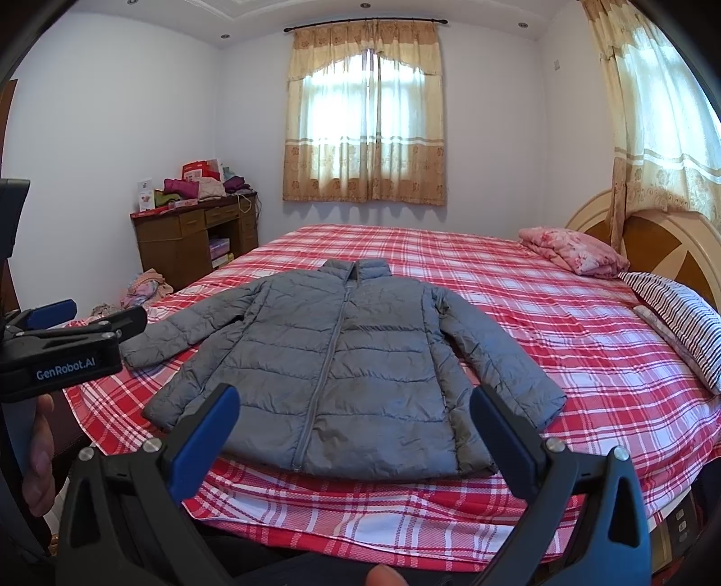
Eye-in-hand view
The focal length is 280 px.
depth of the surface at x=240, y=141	2.1 m
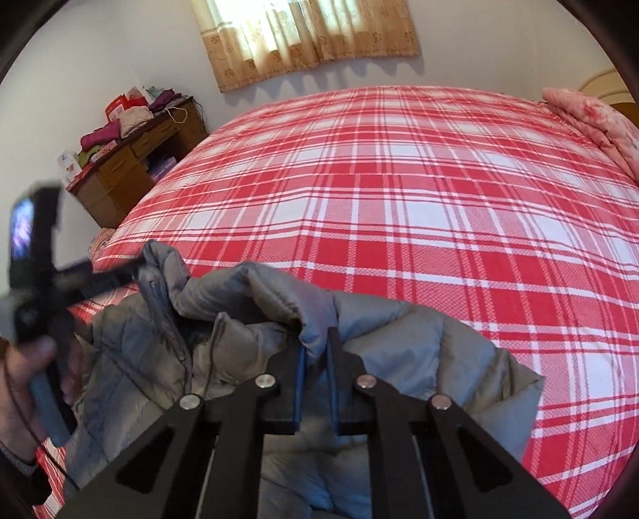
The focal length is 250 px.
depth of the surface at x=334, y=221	0.3 m
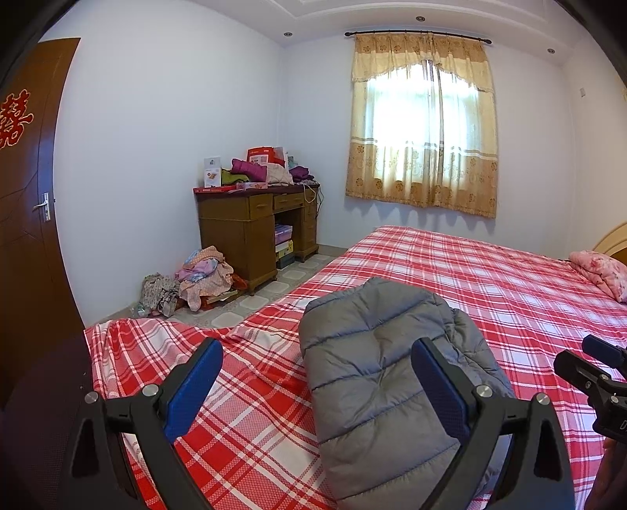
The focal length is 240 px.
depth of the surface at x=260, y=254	1.9 m
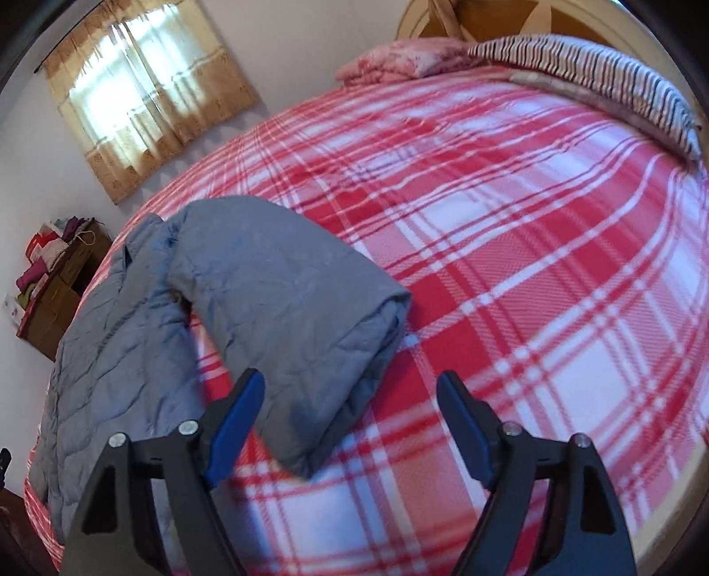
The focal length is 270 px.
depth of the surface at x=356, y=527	0.1 m
